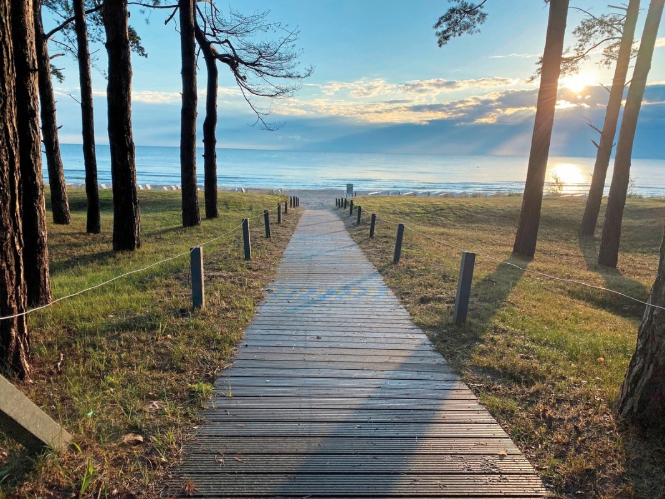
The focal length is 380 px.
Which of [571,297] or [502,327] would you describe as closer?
[502,327]

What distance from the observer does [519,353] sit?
14.6ft

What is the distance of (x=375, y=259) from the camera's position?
9.49 m

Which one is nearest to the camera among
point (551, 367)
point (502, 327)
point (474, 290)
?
point (551, 367)

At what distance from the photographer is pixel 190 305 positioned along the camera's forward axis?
215 inches

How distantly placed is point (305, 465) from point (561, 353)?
3452 mm

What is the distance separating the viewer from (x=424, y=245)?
39.1 feet

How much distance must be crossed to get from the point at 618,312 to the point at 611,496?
643cm

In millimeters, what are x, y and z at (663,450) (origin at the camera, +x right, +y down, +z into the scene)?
(2381, 1442, 2766)

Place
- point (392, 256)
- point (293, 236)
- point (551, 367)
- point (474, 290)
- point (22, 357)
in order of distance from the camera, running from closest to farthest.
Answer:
1. point (22, 357)
2. point (551, 367)
3. point (474, 290)
4. point (392, 256)
5. point (293, 236)

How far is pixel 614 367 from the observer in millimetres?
4180

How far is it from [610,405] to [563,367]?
0.78 m

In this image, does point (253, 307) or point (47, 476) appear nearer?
point (47, 476)

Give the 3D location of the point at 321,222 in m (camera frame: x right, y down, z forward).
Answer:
(-0.49, -1.24, 17.59)

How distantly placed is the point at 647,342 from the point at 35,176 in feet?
23.6

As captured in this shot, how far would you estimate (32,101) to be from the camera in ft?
16.6

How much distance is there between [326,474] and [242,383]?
1.36 m

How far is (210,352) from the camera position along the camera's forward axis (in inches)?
164

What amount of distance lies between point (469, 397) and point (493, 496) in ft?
3.72

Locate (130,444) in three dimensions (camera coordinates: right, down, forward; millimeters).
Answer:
(-1431, 1380, 2723)

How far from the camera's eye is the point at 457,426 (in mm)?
3090

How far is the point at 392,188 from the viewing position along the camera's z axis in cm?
6281

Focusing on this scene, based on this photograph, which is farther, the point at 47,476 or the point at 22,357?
the point at 22,357
